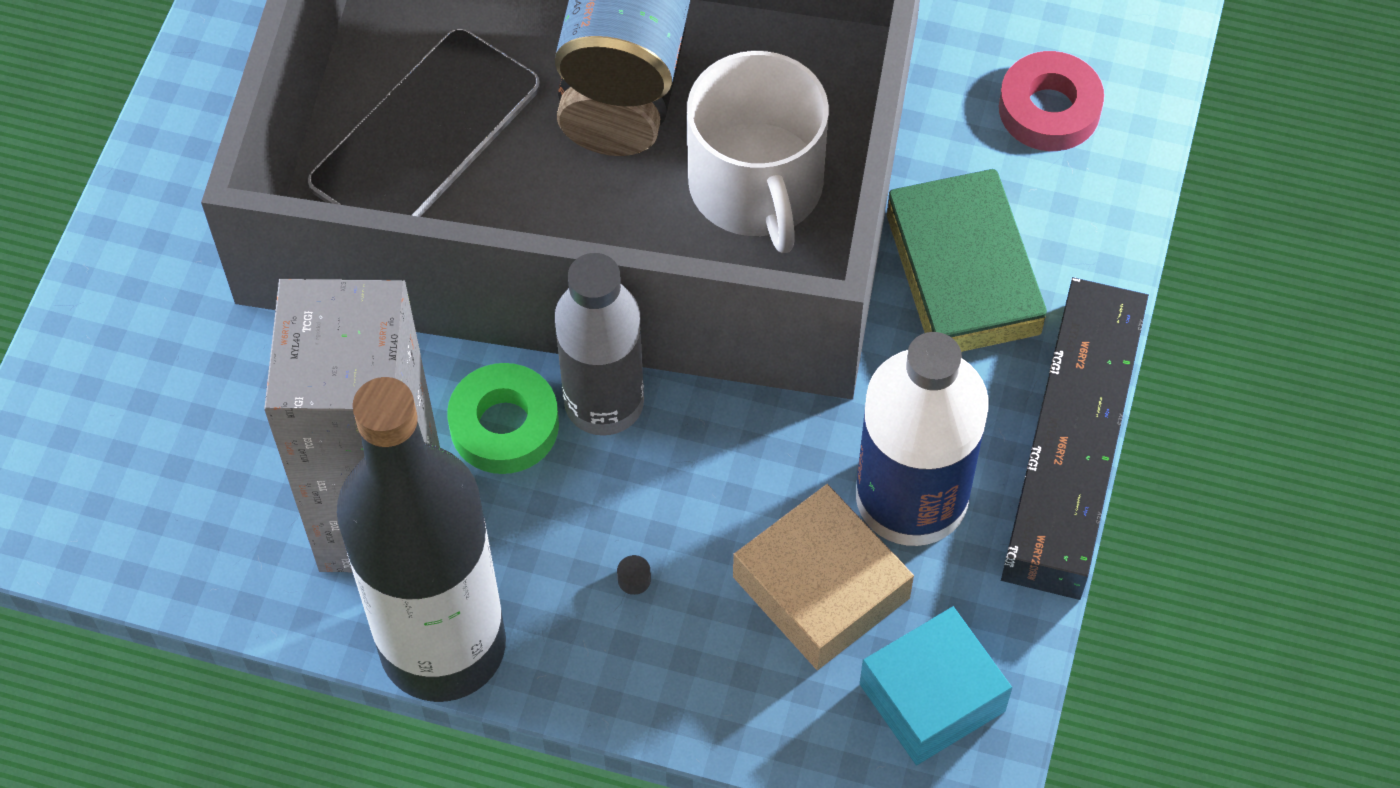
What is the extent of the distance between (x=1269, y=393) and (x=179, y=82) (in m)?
1.350

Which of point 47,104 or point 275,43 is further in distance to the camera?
point 47,104

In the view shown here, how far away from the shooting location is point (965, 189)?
159.4cm

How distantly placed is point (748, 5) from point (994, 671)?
0.521m

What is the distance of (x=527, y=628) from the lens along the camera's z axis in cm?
148.2

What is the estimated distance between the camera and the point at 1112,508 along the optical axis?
2545 millimetres

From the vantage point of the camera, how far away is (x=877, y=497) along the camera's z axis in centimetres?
147.1

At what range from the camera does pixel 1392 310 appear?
2.655 m

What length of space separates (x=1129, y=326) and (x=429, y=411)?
435mm

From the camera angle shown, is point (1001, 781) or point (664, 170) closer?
point (1001, 781)

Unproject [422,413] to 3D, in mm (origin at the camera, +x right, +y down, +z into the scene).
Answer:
(-161, 11, 1438)

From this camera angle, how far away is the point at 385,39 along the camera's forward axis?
168.4 cm

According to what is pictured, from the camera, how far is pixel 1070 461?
58.78 inches

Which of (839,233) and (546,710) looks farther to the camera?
(839,233)

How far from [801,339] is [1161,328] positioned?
4.021ft

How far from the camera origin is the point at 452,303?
60.53 inches

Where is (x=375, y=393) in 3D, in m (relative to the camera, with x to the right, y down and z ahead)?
(-0.159, 0.000, 1.215)
